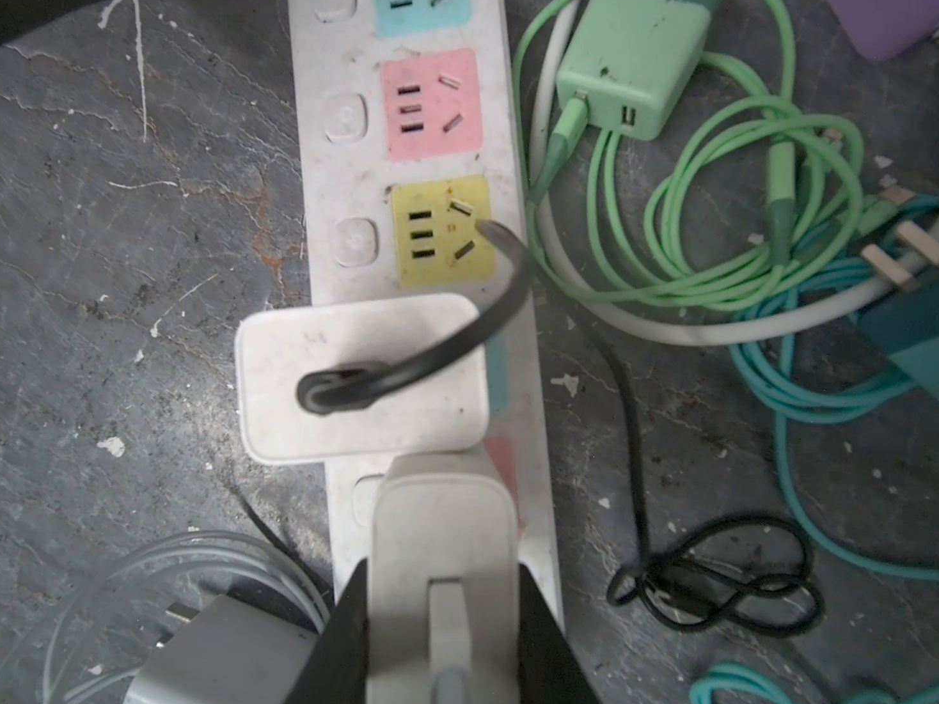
Question: gripper aperture needed for the free pink socket at (x=432, y=94)? Answer in inches. Format: JSON
Answer: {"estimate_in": 1.3}

Question: what is distance of the white power strip at (x=373, y=118) to the camera
Answer in inches. Format: JSON
Answer: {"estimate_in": 6.0}

